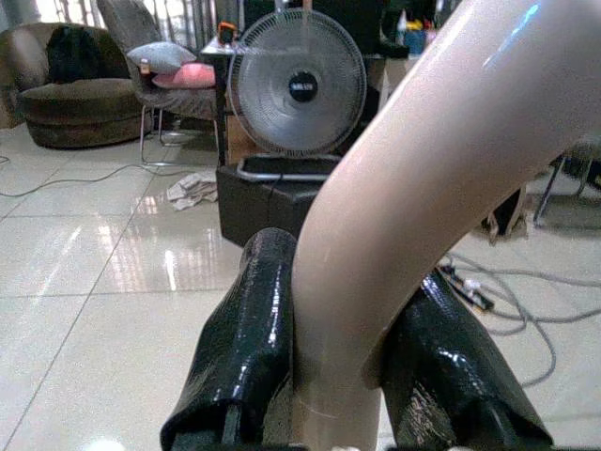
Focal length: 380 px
- Quick one: depth of the spot at pixel [311, 316]? Answer in cm.
- about 6.6 cm
- what is distance between the spot at pixel [311, 316] and the spot at pixel [22, 317]
Answer in cm.
- about 127.9 cm
- Which one's further back, the spot at pixel [295, 142] or the spot at pixel [96, 337]?
- the spot at pixel [295, 142]
- Along the viewing direction, how far away is the spot at pixel [99, 275]? Answer in cm.
- about 120.6 cm
